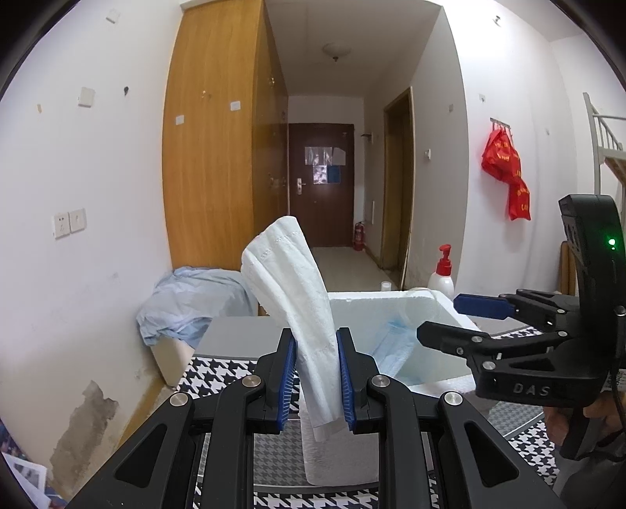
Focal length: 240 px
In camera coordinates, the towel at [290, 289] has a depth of 12.6 cm.
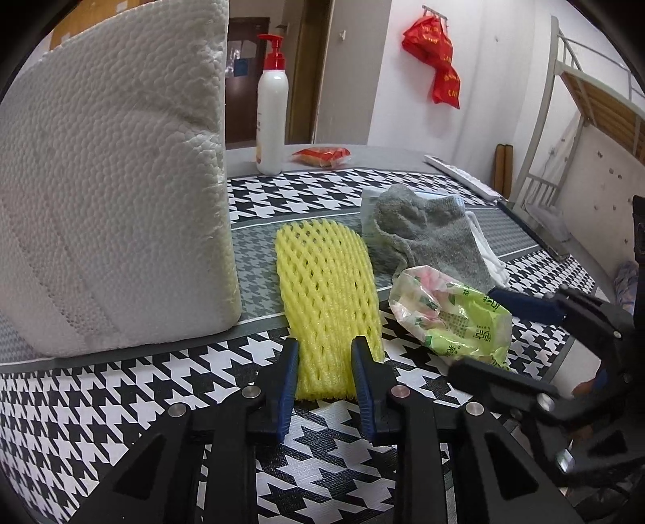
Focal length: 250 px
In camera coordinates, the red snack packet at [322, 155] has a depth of 33.8 cm.
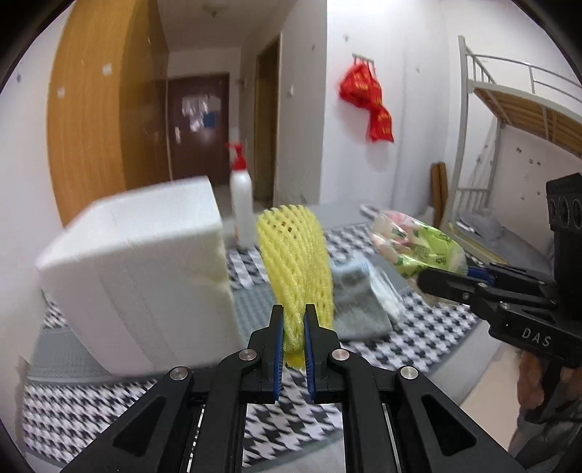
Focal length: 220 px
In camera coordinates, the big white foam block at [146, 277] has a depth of 14.0 cm.
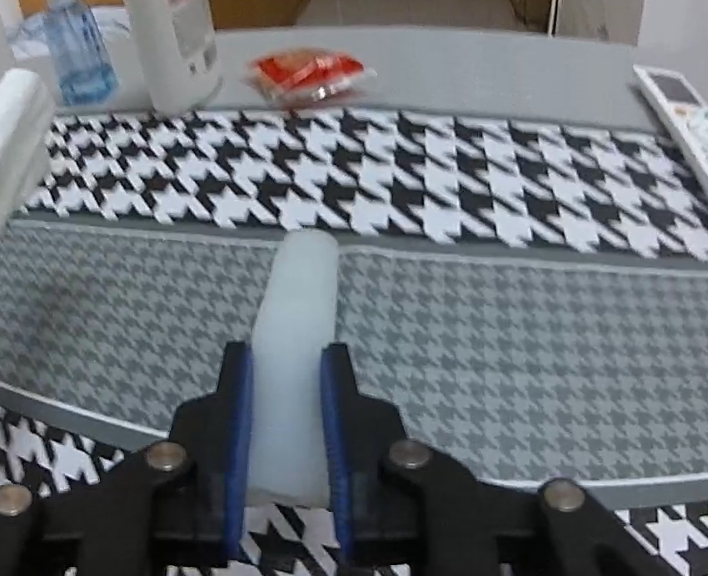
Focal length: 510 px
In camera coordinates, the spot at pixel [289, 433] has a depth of 11.8 cm.
